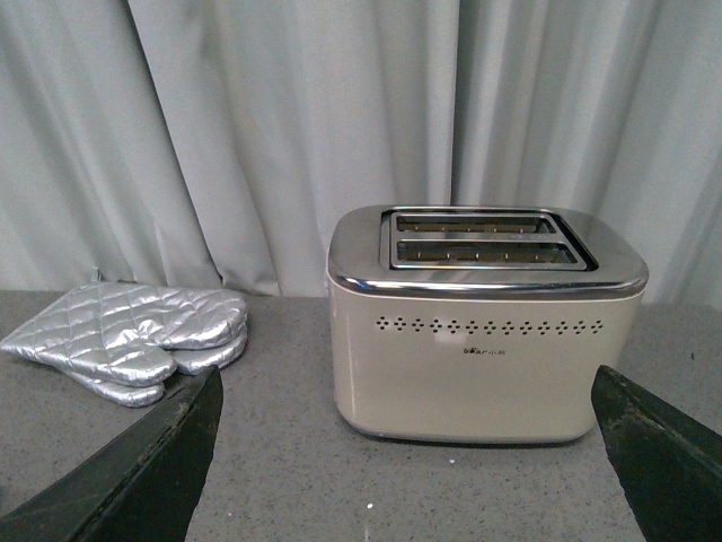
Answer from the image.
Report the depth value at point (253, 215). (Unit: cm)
about 59.1 cm

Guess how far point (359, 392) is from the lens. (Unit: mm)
about 392 mm

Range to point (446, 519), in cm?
about 36.0 cm

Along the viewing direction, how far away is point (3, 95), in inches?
about 20.0 in

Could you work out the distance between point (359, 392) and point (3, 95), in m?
about 0.523 m

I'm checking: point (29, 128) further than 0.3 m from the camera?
yes

